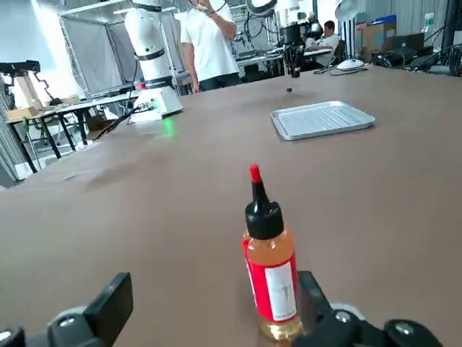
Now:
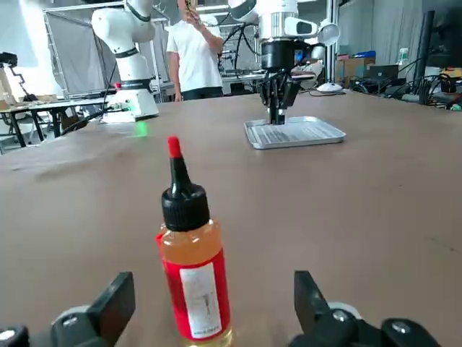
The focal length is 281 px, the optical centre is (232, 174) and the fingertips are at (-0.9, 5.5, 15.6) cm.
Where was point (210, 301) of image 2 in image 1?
[288, 291]
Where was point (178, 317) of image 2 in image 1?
[261, 305]
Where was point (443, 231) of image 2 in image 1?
out of view
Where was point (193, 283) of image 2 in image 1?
[274, 278]
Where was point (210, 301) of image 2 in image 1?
[288, 292]
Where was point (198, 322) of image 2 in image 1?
[278, 308]
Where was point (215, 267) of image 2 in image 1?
[291, 265]
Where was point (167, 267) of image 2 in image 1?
[252, 267]
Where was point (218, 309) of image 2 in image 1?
[293, 297]
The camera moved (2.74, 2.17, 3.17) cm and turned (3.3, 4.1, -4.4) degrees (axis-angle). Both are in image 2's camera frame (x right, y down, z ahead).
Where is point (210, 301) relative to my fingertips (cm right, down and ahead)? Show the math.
In image 1: (288, 291)
Lens distortion: small
With the camera's turn undone = (288, 291) rotated by (-3.3, -4.1, 4.4) degrees = (259, 312)
Disparity in x = 259 - 210 = 49 px
Pixels from centre = 259 - 232 = 27 px
Depth = (focal length * move right - pixels from centre * move ahead) / disparity = (281 * 2.74 - 27 * 3.17) / 49 = (769.94 - 85.59) / 49 = 684.35 / 49 = 14.0 cm
Right of the camera = (x - centre x) * depth / focal length = (210 - 232) * 14.0 / 281 = -1.1 cm
Down from the camera = (y - centre y) * depth / focal length = (301 - 174) * 14.0 / 281 = 6.3 cm
Offset = (right, down, depth) - fingertips = (-1.1, 6.3, 14.0) - (-0.9, 5.5, 15.6) = (-0.2, 0.8, -1.6) cm
Between the fingers? yes
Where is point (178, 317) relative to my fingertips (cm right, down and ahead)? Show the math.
In image 1: (261, 305)
Lens distortion: small
With the camera's turn undone = (261, 305) rotated by (-3.3, -4.1, 4.4) degrees = (230, 326)
Disparity in x = 230 - 178 = 52 px
Pixels from centre = 230 - 232 = -2 px
Depth = (focal length * move right - pixels from centre * move ahead) / disparity = (281 * 2.74 - (-2) * 3.17) / 52 = (769.94 - (-6.34)) / 52 = 776.28 / 52 = 14.9 cm
Right of the camera = (x - centre x) * depth / focal length = (178 - 232) * 14.9 / 281 = -2.9 cm
Down from the camera = (y - centre y) * depth / focal length = (317 - 174) * 14.9 / 281 = 7.6 cm
Offset = (right, down, depth) - fingertips = (-2.9, 7.6, 14.9) - (-0.9, 5.5, 15.6) = (-2.0, 2.1, -0.7) cm
Between the fingers? no
